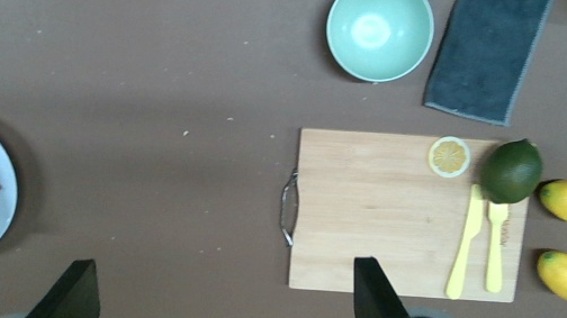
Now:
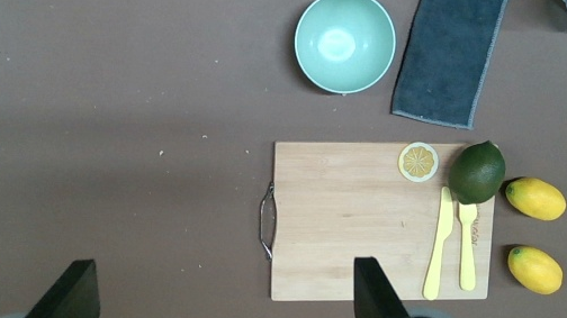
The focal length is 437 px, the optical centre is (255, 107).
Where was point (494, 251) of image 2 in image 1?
[524, 254]
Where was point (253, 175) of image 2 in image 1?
[277, 161]
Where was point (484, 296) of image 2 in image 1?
[510, 299]
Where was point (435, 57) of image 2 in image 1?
[474, 49]
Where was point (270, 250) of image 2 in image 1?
[290, 237]
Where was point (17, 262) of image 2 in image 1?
[41, 232]
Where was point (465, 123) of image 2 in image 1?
[501, 119]
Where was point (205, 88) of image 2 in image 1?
[233, 69]
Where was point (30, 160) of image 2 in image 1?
[57, 133]
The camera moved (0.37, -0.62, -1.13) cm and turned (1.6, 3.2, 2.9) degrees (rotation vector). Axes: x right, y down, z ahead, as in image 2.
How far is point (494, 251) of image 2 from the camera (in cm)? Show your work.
In image 1: (524, 254)
Lens distortion: small
Corrected for the turn = (524, 254) rotated by (-1.6, -3.2, -2.9) degrees = (501, 250)
Disparity in x = 501 - 494 = 7 px, too small to triangulate
Estimated depth ≈ 65.7 cm
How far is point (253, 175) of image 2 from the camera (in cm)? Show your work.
In image 1: (277, 161)
Lens distortion: small
Corrected for the turn = (277, 161) rotated by (-1.6, -3.2, -2.9) degrees = (256, 173)
Disparity in x = 256 - 253 = 3 px, too small to triangulate
Estimated depth ≈ 63.0 cm
